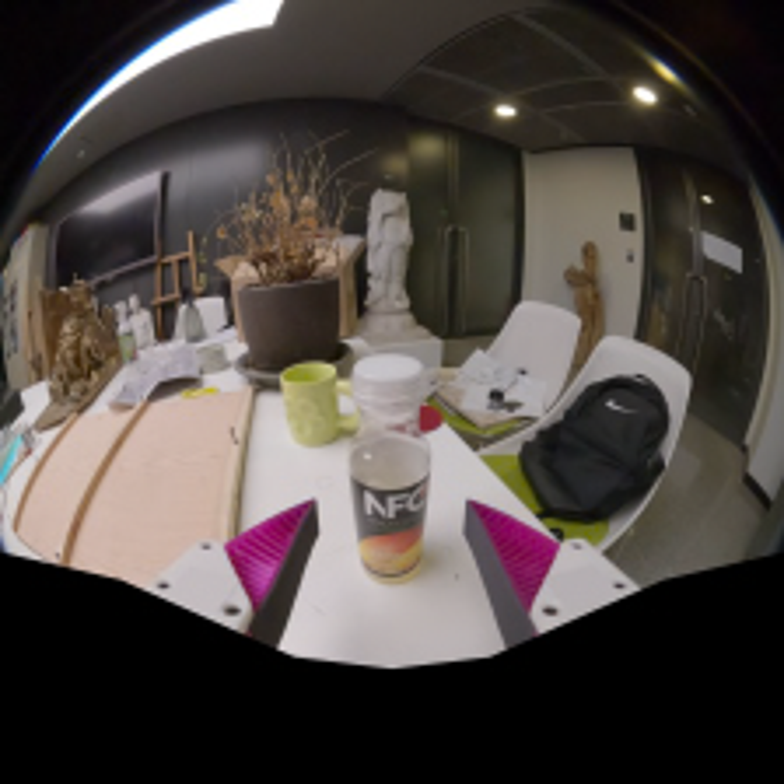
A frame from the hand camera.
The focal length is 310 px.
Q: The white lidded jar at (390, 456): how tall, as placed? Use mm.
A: It's 188mm tall.
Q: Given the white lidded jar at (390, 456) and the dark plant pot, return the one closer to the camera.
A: The white lidded jar, I think.
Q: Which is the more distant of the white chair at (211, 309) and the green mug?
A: The white chair.
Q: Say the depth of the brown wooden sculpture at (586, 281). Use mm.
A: The camera is 2593mm from the brown wooden sculpture at (586, 281).
